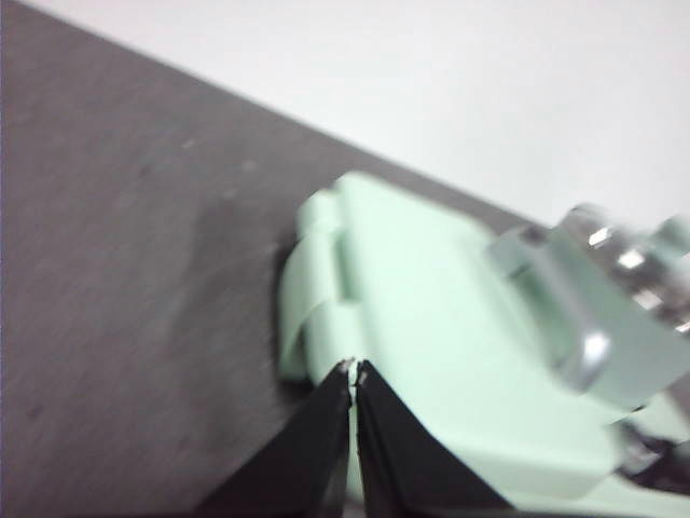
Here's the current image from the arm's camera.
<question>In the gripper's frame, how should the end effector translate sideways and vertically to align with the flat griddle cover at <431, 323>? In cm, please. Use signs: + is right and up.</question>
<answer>(4.7, -7.1)</answer>
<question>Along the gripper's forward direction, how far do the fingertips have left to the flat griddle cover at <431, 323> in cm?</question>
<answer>16.3</answer>
